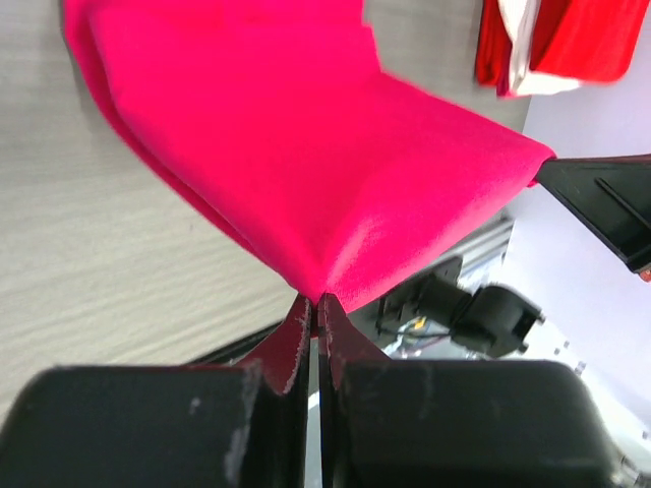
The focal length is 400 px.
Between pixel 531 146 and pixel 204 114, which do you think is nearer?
pixel 204 114

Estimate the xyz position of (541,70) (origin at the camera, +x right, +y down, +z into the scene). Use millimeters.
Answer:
(235, -192, 432)

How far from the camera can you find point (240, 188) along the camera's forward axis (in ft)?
0.61

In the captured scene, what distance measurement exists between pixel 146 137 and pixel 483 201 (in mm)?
182

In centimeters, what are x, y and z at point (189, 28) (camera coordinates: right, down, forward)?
(-7.8, -12.5, 22.7)

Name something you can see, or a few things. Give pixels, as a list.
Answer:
- cloth (305,153)

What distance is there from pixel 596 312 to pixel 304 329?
2.579ft

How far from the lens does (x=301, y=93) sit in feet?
0.84

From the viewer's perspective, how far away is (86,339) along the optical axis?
26.0 cm

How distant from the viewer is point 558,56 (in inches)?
16.93

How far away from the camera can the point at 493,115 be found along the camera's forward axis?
56.3cm

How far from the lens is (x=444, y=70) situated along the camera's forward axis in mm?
438

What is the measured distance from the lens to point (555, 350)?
1.560 ft

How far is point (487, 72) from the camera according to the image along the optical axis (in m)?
0.47

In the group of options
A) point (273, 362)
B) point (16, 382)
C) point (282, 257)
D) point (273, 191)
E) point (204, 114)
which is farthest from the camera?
point (16, 382)

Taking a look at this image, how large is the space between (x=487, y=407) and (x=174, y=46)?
24.7 centimetres

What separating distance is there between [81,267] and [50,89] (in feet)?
0.34

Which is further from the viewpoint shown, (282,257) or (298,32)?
(298,32)
